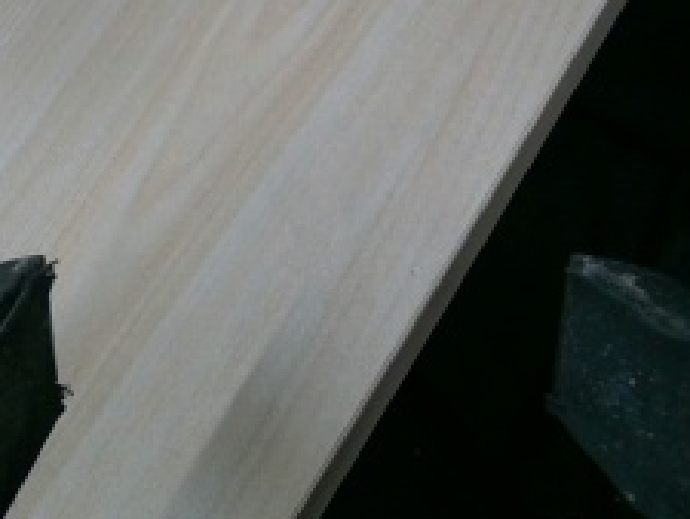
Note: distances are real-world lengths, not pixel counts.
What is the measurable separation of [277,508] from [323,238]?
0.051 meters

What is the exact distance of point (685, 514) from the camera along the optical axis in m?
0.078

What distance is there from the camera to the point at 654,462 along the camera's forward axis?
0.271 feet

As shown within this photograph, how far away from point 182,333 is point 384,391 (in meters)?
0.042

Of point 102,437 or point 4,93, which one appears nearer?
point 102,437

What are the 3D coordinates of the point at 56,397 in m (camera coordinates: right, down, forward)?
(-0.041, 0.020, 0.091)

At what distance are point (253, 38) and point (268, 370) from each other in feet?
0.258

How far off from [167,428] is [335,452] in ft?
0.110

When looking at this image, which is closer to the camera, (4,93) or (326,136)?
(326,136)

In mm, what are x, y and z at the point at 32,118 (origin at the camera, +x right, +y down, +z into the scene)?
(-81, -36, 162)

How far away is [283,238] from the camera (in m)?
0.136

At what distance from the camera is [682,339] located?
7.6 cm

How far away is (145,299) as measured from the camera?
0.137 meters

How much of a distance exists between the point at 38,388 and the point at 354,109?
0.087 m

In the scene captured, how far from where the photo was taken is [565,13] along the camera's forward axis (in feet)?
0.457

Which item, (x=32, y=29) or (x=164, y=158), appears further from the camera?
(x=32, y=29)

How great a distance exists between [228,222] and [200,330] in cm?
2.4

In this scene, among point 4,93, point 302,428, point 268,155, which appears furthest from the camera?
point 4,93

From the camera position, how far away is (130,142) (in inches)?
5.99

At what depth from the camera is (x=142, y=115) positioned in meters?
0.154

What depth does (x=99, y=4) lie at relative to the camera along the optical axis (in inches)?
6.69

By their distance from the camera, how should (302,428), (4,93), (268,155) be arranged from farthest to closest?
(4,93) → (268,155) → (302,428)

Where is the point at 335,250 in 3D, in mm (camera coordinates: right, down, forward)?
(-2, -2, 133)
